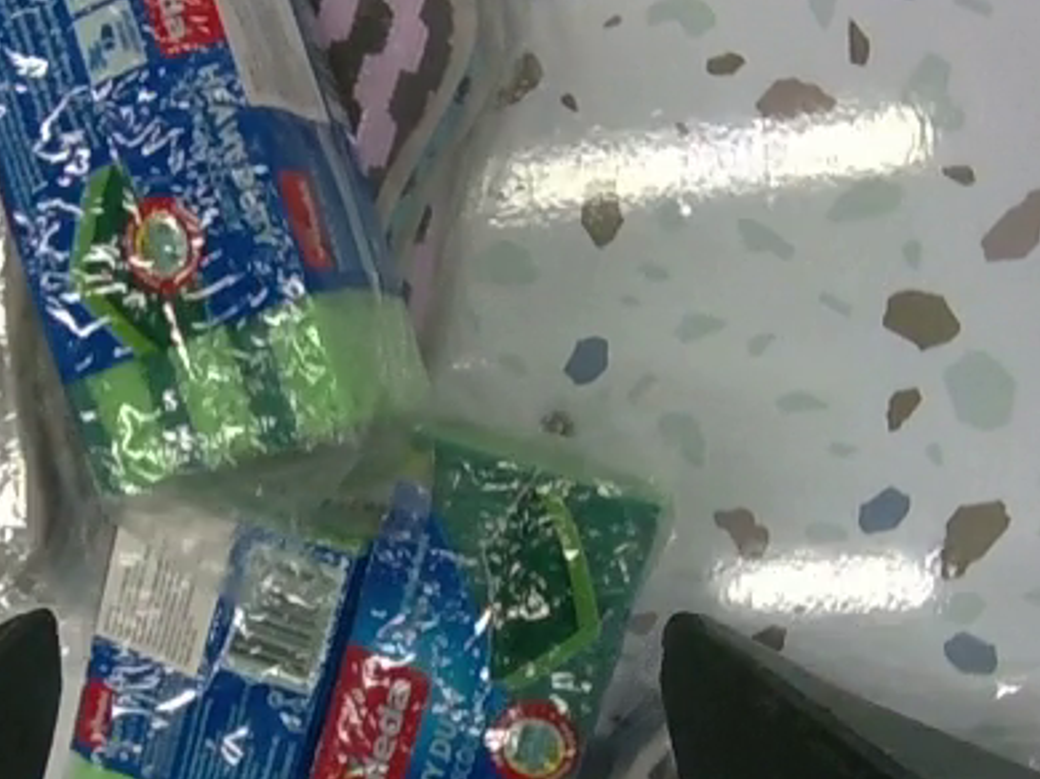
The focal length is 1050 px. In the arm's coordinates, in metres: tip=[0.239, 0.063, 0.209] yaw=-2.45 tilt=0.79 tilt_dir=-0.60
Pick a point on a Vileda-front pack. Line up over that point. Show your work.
Vileda-front pack: at (182, 188)
Where the gripper would land: (500, 517)
Offset right in the picture ~ -0.056 m
Offset up in the picture ~ 0.075 m
Picture right, in the arm's axes = (cos(yaw), sin(yaw)) = (cos(-2.45), sin(-2.45)) = (-0.770, -0.638)
Picture up, in the arm's axes = (-sin(yaw), cos(yaw)) = (0.638, -0.770)
Move = offset right * picture right + offset up * picture up = -0.056 * (-0.770, -0.638) + 0.075 * (0.638, -0.770) = (0.091, -0.022) m
Goal = tip + move = (0.239, 0.063) + (0.091, -0.022) = (0.330, 0.041) m
Distance to move = sqrt(0.091**2 + (-0.022)**2) = 0.094 m
Lined up to begin with (within 0.02 m)? 0.094 >= 0.02, so no
